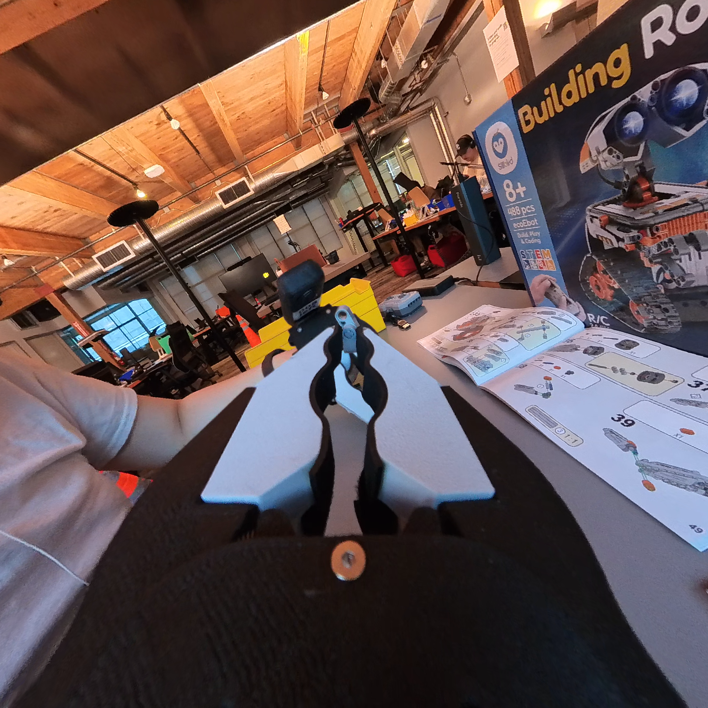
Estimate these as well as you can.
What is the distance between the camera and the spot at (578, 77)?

19.0 centimeters.

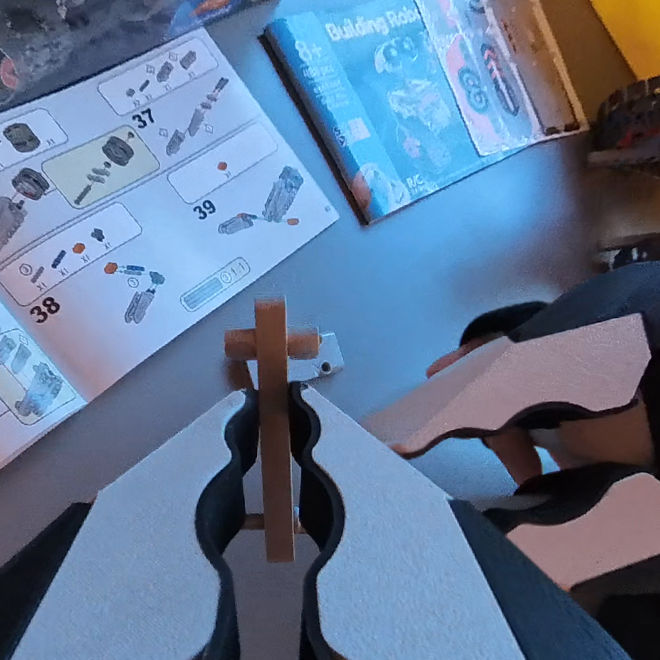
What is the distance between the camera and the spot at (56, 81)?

28.2 centimeters.

